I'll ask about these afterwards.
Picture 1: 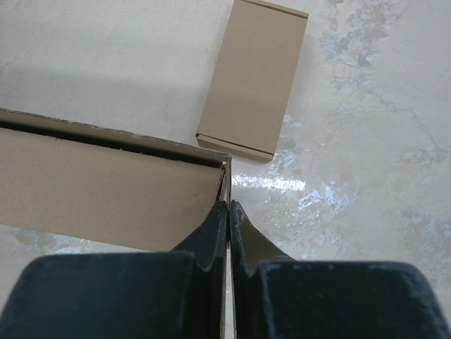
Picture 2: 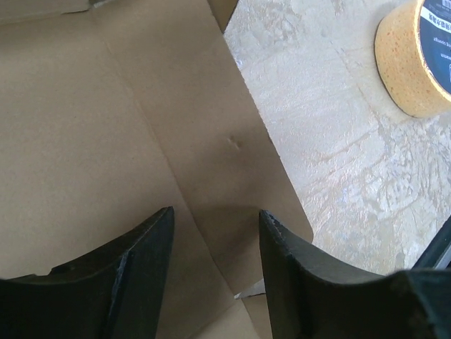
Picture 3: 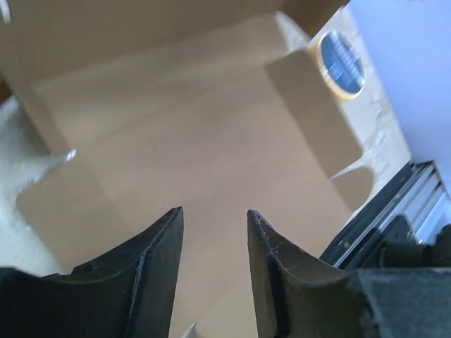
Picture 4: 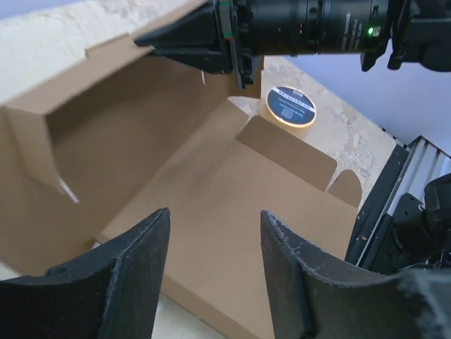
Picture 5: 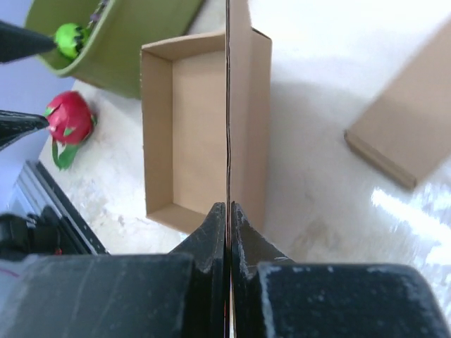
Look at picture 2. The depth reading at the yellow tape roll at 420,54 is 21.9cm.
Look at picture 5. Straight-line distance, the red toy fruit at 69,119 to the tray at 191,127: 34.7cm.
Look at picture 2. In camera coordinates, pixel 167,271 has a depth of 14.7cm.
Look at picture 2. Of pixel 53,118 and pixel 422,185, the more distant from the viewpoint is pixel 422,185.
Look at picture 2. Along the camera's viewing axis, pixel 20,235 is 12.4cm out.
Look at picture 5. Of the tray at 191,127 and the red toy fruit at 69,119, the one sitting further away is the red toy fruit.
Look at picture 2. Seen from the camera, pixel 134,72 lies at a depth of 15.5cm.
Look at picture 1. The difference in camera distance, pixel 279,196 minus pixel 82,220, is 19.3cm.
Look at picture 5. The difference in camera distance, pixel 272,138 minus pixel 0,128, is 18.1cm.
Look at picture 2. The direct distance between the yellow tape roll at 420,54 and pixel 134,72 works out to 22.0cm.
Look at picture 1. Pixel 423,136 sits 38.1cm from the camera.
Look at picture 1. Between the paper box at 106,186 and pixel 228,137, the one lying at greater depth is pixel 228,137.
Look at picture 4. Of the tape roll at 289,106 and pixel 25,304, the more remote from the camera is the tape roll at 289,106.
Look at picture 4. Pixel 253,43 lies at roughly 23.4cm from the camera.
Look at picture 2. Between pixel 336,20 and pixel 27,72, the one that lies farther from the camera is pixel 336,20.
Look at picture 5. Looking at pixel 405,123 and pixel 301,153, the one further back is pixel 301,153.
